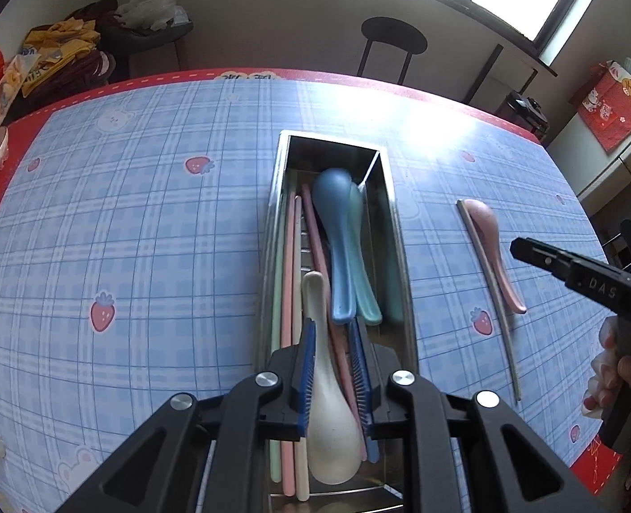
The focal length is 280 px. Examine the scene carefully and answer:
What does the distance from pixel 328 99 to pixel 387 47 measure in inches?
35.28

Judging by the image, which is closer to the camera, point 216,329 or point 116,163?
point 216,329

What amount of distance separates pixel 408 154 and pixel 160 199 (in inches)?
10.91

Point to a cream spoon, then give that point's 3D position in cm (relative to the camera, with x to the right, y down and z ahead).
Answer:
[330, 420], at (0.7, 9.6, 14.1)

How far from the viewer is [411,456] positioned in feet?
0.152

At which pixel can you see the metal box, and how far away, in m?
[401, 259], 0.182 m

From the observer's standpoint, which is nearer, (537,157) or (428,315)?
(428,315)

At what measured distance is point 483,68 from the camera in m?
0.962

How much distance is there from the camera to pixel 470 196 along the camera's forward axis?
296 mm

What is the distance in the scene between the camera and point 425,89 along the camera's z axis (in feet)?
3.657

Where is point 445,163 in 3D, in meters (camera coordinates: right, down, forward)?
(0.169, -0.123, 0.317)

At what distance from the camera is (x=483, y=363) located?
19.7cm

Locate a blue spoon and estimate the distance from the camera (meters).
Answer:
(338, 241), 0.211 meters

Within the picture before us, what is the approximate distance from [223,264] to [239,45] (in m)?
1.036

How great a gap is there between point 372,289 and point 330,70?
1110mm

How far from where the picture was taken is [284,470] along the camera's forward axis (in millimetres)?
128

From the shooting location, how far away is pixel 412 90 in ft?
1.353

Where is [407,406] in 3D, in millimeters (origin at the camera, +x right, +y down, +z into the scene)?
(25, 41, 65)

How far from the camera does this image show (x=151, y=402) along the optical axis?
0.142 m

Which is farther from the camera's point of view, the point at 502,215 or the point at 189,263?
the point at 502,215
